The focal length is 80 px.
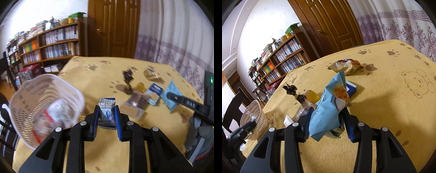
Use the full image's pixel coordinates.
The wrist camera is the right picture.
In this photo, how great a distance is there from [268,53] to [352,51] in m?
1.616

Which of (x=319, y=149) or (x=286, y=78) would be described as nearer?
(x=319, y=149)

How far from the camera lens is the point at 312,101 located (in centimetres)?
21.6

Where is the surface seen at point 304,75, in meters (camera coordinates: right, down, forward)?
(-0.120, -0.064, 0.405)

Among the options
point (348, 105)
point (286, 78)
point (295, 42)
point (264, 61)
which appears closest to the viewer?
point (348, 105)

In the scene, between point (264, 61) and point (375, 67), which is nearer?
point (375, 67)

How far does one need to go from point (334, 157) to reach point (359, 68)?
0.264m

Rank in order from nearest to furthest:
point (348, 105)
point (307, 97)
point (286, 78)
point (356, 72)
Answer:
point (348, 105)
point (307, 97)
point (356, 72)
point (286, 78)

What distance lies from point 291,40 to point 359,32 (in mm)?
1065

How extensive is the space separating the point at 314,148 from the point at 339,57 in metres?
0.392

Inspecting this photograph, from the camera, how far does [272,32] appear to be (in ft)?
3.659

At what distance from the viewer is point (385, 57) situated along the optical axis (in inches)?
9.57

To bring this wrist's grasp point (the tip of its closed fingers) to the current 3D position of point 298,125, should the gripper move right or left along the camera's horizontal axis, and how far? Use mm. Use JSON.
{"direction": "left", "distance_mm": 30}

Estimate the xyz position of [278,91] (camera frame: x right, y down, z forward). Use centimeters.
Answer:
(-27.7, 2.2, 39.6)

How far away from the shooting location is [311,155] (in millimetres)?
124

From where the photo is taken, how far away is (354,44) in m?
1.123

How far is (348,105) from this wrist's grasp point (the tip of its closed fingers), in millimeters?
68

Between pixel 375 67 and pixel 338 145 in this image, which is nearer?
pixel 338 145

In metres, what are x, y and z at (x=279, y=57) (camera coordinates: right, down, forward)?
(-0.951, -0.600, 1.317)

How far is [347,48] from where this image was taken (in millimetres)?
1190

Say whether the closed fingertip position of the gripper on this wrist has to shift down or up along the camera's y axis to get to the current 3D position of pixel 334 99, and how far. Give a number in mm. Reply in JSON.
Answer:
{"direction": "up", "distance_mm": 22}

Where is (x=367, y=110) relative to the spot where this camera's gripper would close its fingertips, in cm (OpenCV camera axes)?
(7.9, 1.0, 2.1)

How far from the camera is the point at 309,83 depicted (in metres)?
0.329

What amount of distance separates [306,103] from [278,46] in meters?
1.397

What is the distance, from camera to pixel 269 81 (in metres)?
1.880

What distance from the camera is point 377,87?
0.177m

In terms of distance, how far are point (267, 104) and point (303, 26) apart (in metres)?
1.300
